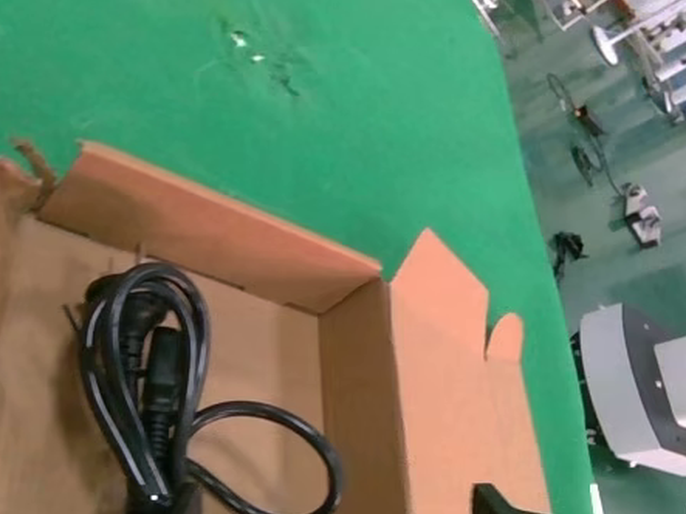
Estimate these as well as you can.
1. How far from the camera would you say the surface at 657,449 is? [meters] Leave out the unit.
2.0
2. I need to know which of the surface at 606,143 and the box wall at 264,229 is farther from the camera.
surface at 606,143
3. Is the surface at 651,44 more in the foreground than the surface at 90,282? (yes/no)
no
